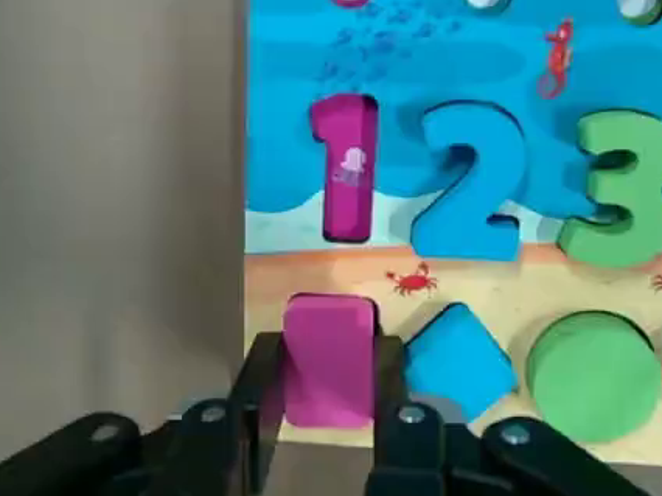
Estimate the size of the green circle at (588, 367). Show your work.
Real size ≈ 3.8 cm
Endpoints: (565, 319), (622, 434)
Size in the image = √((622 - 565)² + (434 - 319)²) = 128 px
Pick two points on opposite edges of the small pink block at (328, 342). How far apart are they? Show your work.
Real size ≈ 3.4 cm
Endpoints: (327, 426), (330, 296)
Size in the image = √((330 - 327)² + (426 - 296)²) = 130 px
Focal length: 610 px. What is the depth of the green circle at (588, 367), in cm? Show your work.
Depth = focal length · real size / size in the image = 610 · 3.8 / 128 = 18.1 cm
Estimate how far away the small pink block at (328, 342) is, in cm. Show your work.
Depth = focal length · real size / size in the image = 610 · 3.4 / 130 = 16.0 cm
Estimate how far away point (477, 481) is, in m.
0.098
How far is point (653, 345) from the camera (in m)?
0.171
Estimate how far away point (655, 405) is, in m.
0.168
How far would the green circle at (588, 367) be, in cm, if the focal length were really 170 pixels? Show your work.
Depth = focal length · real size / size in the image = 170 · 3.8 / 128 = 5.0 cm
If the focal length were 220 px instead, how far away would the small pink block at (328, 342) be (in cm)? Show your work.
Depth = focal length · real size / size in the image = 220 · 3.4 / 130 = 5.8 cm
